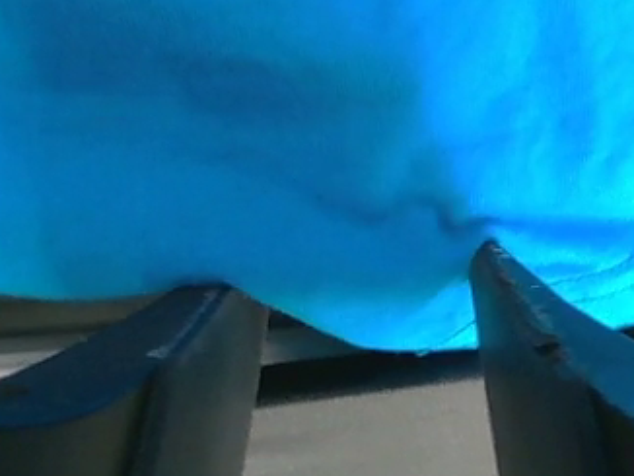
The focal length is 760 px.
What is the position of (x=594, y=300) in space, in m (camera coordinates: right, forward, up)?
(0.057, 0.153, -0.013)

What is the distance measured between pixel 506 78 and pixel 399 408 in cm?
7.6

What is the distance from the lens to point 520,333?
10.5cm

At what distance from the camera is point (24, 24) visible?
3.89 inches

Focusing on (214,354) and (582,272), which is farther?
(582,272)

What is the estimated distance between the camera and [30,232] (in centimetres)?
11.3

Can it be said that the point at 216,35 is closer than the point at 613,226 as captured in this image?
Yes

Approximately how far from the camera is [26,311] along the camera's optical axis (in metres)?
0.13

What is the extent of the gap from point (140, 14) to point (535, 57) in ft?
0.20

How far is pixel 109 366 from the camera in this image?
89 millimetres

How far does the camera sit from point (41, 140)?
0.353ft

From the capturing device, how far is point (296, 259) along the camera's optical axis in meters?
0.13

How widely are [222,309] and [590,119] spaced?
0.07 m

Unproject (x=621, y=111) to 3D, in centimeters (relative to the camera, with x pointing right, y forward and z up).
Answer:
(5.4, 12.8, 2.2)

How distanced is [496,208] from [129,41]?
6.9cm

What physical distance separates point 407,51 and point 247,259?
0.138 ft

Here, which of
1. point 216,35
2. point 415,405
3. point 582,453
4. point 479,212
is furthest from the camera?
point 415,405

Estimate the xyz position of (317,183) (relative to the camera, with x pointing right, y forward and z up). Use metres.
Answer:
(0.000, 0.123, 0.009)

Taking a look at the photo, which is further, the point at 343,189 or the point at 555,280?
the point at 555,280

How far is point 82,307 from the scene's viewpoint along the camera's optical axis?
13.3 centimetres

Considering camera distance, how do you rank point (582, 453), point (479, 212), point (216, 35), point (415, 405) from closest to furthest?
point (582, 453) < point (216, 35) < point (479, 212) < point (415, 405)

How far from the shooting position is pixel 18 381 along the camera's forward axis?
3.30 inches

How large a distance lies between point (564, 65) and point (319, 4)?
44 mm
